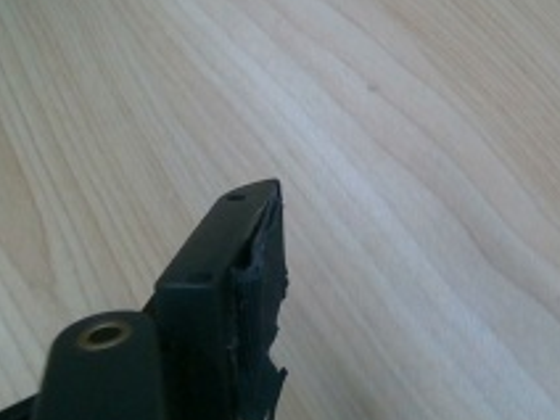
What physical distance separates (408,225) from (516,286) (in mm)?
38

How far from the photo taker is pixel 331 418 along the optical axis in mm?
150

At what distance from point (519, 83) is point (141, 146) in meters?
0.13

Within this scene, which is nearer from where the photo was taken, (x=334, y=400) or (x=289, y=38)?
(x=334, y=400)

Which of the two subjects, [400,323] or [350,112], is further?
[350,112]

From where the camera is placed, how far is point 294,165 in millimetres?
178

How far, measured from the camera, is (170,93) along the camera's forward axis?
0.18 metres

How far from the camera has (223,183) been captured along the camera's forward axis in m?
0.17

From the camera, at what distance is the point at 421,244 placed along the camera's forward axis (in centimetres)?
17.0

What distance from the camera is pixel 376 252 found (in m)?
0.17

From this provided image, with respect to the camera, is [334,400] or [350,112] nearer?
[334,400]

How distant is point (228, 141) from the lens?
0.18 m

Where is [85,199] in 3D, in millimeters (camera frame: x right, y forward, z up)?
(-52, 169, 3)

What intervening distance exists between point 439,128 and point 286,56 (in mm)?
57

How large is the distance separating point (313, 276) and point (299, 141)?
44 millimetres

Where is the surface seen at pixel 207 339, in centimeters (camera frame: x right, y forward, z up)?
(-0.8, 7.1, -1.5)

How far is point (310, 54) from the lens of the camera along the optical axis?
19.6 cm

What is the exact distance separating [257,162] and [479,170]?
72 mm

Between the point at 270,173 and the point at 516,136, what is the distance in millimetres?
86

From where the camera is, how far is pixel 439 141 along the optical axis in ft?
0.61

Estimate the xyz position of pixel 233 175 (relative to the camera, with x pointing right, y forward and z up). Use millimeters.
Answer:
(-13, 175, 10)
